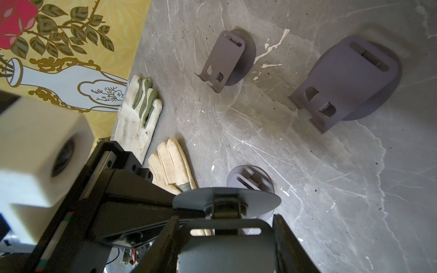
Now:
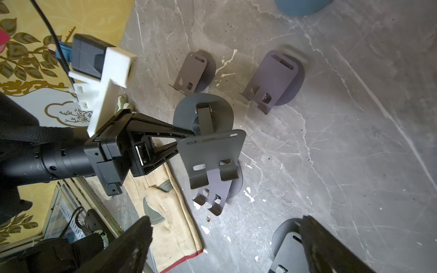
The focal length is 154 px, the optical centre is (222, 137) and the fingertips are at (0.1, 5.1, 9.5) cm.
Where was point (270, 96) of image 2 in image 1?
[335, 107]
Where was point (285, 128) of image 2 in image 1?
[348, 155]
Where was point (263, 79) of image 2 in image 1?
[327, 80]
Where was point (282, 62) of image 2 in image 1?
[364, 55]
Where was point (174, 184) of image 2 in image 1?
[194, 188]
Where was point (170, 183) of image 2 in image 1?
[190, 187]
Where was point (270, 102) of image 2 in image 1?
[332, 116]
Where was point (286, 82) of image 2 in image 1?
[369, 89]
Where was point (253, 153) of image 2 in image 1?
[293, 178]
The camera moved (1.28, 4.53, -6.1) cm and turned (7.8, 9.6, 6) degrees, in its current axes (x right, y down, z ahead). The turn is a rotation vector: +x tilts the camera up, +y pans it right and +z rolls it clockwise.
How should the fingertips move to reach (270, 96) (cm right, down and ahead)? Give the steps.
Same point in image 1: (335, 107)
Lens distortion: small
With the camera's turn undone = (335, 107) rotated by (-7.8, -9.6, -6) degrees = (295, 121)
Disparity in x = 295 - 270 = 25 px
Pixels from centre = 295 - 222 = 73 px
Depth = (focal length * move right - pixels from centre * move ahead) / disparity = (154 * 1.28 - 73 * (-6.1)) / 25 = (197.12 - (-445.3)) / 25 = 642.42 / 25 = 25.7 cm
Right of the camera ≈ 8.0 cm
Down from the camera ≈ -6.4 cm
From the fingertips = (right, down, depth) - fingertips = (8.0, -6.4, 25.7) - (0.1, 5.1, 9.5) = (7.9, -11.5, 16.2) cm
If I closed now, would that point be between the fingertips? no
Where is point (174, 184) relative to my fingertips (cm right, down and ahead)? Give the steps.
Same point in image 1: (194, 188)
Lens distortion: small
With the camera's turn undone = (194, 188) rotated by (-7.8, -9.6, -6) degrees = (171, 220)
Disparity in y = 220 - 184 = 36 px
Pixels from centre = 220 - 137 = 83 px
Depth = (focal length * move down - pixels from centre * move ahead) / disparity = (154 * 4.53 - 83 * (-6.1)) / 36 = (697.62 - (-506.3)) / 36 = 1203.92 / 36 = 33.4 cm
Right of the camera ≈ -10.4 cm
Down from the camera ≈ 9.6 cm
From the fingertips = (right, down, depth) - fingertips = (-10.4, 9.6, 33.4) - (0.1, 5.1, 9.5) = (-10.5, 4.5, 23.9) cm
If I closed now, would that point be between the fingertips? no
